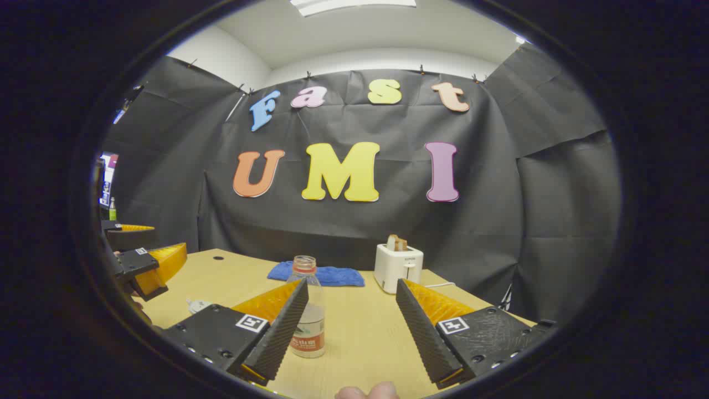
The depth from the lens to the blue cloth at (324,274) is 694 millimetres.
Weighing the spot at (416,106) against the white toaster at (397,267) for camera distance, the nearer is the white toaster at (397,267).
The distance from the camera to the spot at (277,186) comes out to 838 millimetres.
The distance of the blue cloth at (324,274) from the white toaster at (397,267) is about 314 millimetres.
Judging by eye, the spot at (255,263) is 748 millimetres from the camera.
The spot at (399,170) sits 772 millimetres from the camera.
